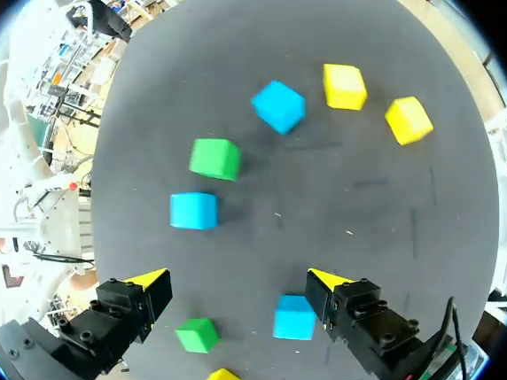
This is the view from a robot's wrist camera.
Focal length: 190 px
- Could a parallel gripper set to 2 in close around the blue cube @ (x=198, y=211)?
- Yes
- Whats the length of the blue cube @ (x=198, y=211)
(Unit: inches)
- 1.7 in
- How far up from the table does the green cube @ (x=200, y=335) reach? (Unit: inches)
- 1.2 in
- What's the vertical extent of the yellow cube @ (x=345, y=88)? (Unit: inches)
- 1.1 in
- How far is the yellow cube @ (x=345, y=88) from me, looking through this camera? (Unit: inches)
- 4.5 in
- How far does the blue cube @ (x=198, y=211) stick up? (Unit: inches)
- 1.2 in
